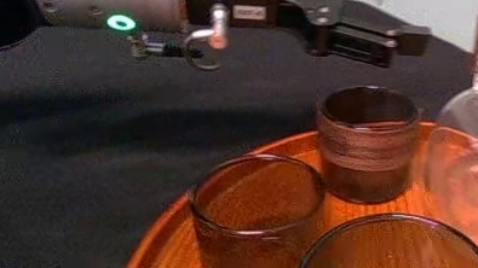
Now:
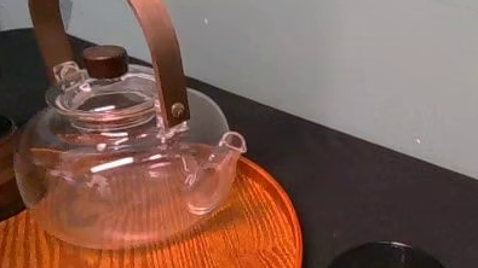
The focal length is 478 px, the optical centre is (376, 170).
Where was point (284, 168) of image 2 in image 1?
out of view
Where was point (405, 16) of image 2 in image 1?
out of view
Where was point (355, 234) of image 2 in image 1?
out of view
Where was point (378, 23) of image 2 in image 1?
out of view
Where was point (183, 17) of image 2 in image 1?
out of view
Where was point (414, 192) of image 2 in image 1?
out of view
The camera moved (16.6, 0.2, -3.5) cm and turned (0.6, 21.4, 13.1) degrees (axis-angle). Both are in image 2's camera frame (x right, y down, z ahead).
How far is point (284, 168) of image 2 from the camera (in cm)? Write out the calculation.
Match in image 1: out of view, so can't triangulate
Depth by eye ≈ 43.8 cm
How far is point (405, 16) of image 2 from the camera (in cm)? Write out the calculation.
Match in image 1: out of view, so can't triangulate
Depth by eye ≈ 42.1 cm
